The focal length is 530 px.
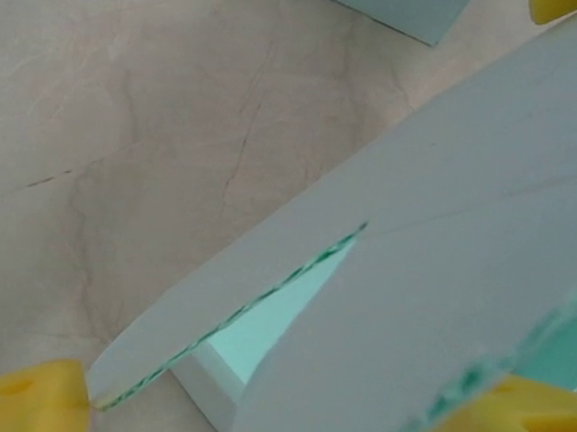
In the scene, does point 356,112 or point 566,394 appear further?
point 356,112

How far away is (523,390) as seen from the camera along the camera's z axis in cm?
8.0

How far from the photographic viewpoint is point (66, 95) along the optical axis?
0.224 m

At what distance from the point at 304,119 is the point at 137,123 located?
0.080 metres

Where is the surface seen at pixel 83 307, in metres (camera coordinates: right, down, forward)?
(-0.074, 0.033, 0.187)

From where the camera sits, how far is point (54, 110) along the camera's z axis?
0.219 m

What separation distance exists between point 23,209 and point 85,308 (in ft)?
0.153

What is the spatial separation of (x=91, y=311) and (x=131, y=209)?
0.043 meters

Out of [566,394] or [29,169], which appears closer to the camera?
[566,394]

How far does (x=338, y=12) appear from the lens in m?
0.298

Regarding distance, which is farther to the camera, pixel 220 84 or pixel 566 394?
pixel 220 84

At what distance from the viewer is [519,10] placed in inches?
13.70

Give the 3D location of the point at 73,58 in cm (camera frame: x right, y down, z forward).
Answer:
(-9.9, -7.2, 23.3)

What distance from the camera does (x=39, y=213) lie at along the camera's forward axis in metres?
0.197

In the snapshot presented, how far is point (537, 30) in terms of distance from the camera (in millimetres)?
341

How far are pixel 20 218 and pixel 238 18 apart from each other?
6.00 inches

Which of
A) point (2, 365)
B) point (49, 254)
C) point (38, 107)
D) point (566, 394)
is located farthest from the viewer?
point (38, 107)

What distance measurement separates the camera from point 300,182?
238 millimetres

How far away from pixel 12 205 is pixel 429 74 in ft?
0.725

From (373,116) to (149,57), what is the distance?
0.375ft

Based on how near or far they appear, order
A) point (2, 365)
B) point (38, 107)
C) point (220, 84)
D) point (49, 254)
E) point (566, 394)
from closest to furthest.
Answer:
point (566, 394)
point (2, 365)
point (49, 254)
point (38, 107)
point (220, 84)

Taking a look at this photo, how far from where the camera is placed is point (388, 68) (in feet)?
0.945

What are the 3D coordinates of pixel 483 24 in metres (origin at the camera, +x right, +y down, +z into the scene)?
(0.119, -0.118, 0.330)
